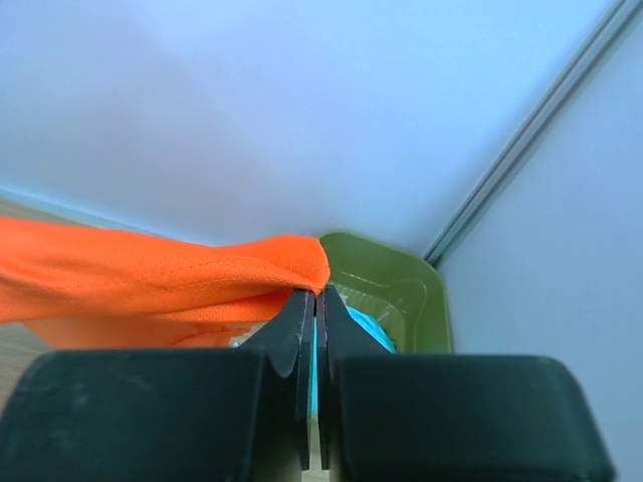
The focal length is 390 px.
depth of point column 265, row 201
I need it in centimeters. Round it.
77 centimeters
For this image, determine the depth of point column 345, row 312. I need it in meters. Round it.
0.11 meters
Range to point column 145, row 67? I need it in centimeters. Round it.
61 centimeters
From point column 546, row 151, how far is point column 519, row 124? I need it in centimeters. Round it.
7 centimeters
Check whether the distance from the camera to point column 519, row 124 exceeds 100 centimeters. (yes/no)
no
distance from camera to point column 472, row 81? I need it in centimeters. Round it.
59 centimeters
